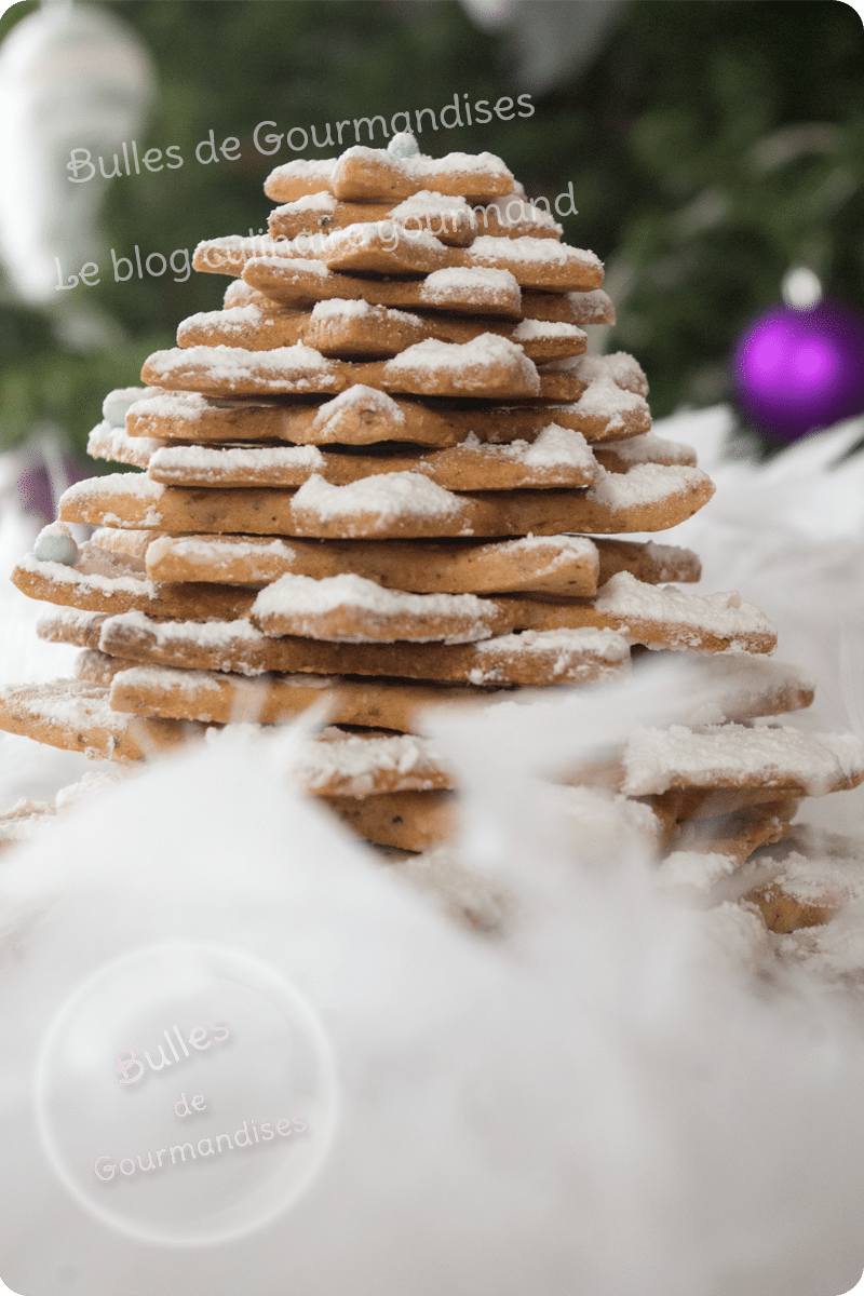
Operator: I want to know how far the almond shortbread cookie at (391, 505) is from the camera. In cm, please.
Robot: 24.7 cm.
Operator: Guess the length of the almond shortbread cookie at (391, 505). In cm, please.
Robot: 10.0 cm.
